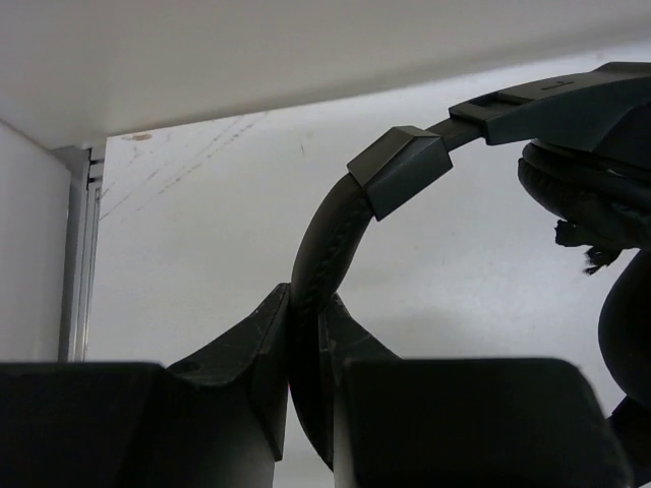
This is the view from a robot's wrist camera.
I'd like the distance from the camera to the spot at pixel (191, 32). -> Looks like 16.4 inches.
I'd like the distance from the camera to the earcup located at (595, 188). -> Looks like 4.2 inches.
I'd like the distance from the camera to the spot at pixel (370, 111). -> Looks like 20.1 inches.
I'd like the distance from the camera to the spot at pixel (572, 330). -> Looks like 16.1 inches.
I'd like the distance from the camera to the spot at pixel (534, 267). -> Looks like 17.0 inches.
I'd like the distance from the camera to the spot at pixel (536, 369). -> Looks like 1.3 inches.
